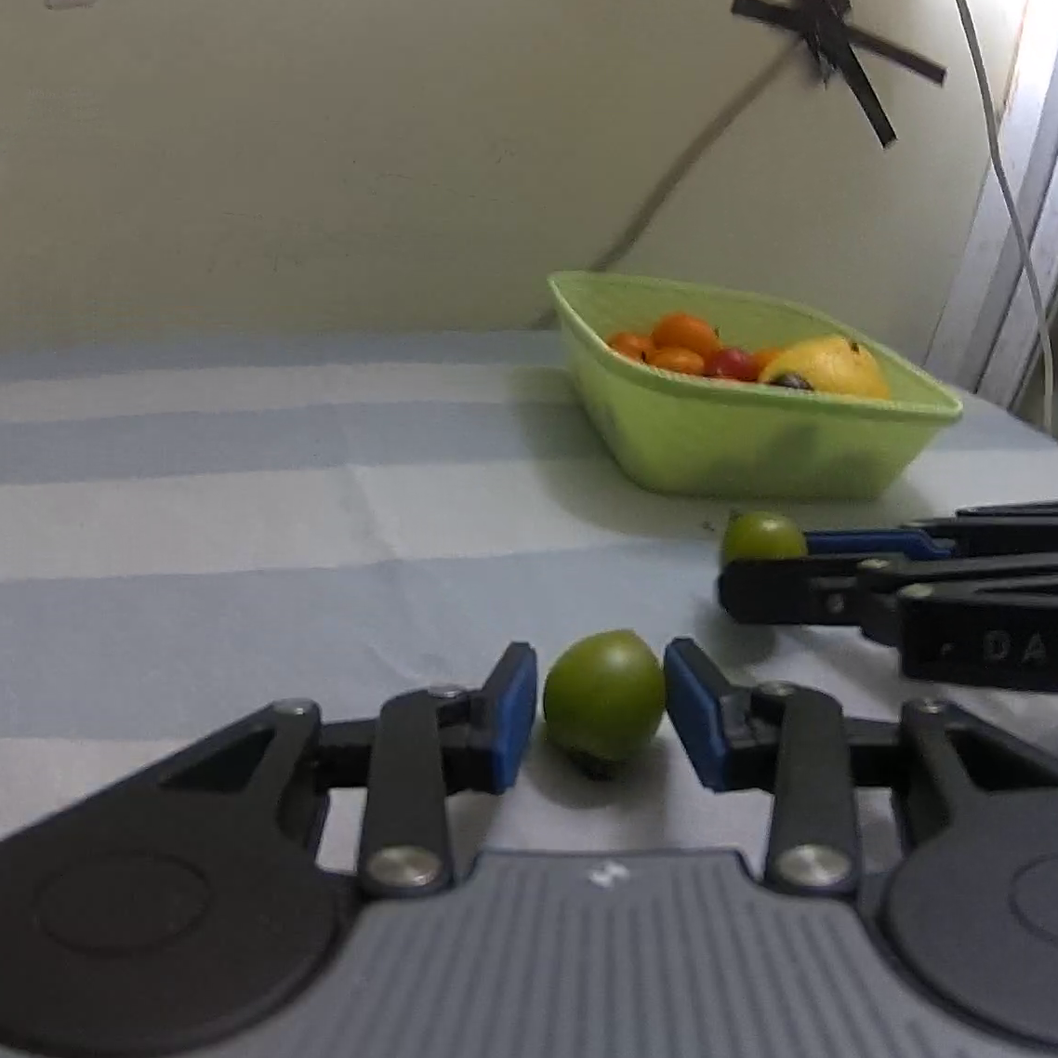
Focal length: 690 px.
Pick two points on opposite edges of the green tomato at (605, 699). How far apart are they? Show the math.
Actual size ≈ 2.7 cm
Edge pixels: (558, 657), (651, 740)
Size in the image = √((651 − 558)² + (740 − 657)²) = 125 px
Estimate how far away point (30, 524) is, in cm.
17.8
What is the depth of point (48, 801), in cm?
10.7
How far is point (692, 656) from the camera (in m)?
0.132
